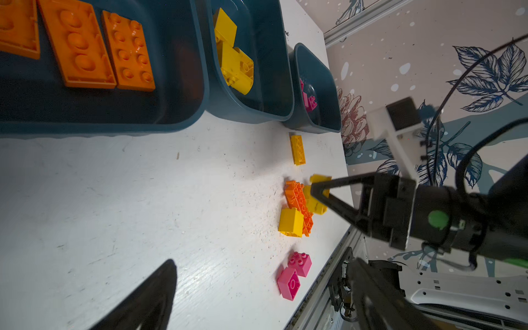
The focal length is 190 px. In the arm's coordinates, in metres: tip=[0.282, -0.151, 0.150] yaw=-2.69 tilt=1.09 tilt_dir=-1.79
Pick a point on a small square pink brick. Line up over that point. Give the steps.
Small square pink brick: pixel (299, 261)
Going straight down, the gripper lands at: (150, 246)
Offset right in the image ≈ 0.249 m
Offset up in the image ≈ -0.044 m
Image right, in the arm's axes = (cos(yaw), sin(yaw)) = (cos(-2.69), sin(-2.69)) = (-0.900, -0.436)
Image up, in the arm's axes = (-sin(yaw), cos(yaw)) = (0.436, -0.900)
Move = offset right * image right + offset up * image up = 0.249 * (-0.900, -0.436) + (-0.044) * (0.436, -0.900) = (-0.243, -0.069) m
New position = tip + move = (0.282, -0.151) + (-0.243, -0.069) = (0.039, -0.220) m
Distance to move = sqrt((-0.243)^2 + (-0.069)^2) = 0.253 m
Lined up already (within 0.02 m)? 0.253 >= 0.02, so no
